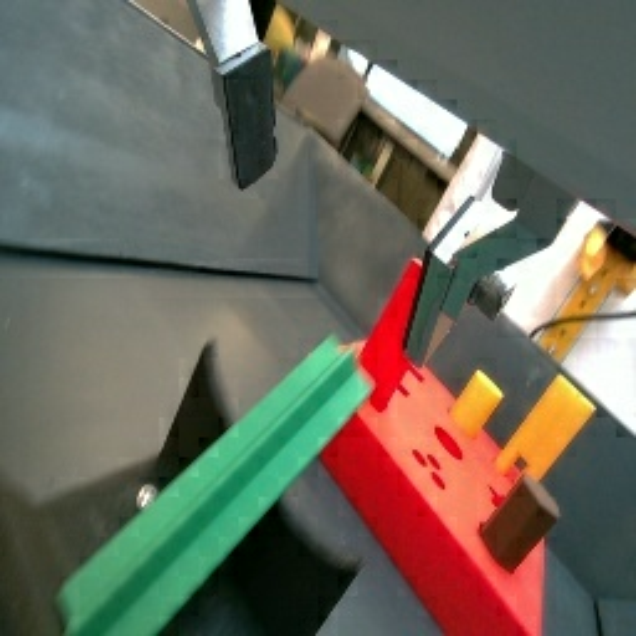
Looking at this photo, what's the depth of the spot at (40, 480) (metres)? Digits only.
0.196
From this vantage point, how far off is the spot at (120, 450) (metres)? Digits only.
0.233
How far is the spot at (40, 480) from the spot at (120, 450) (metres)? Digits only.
0.044
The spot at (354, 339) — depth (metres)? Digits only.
0.587
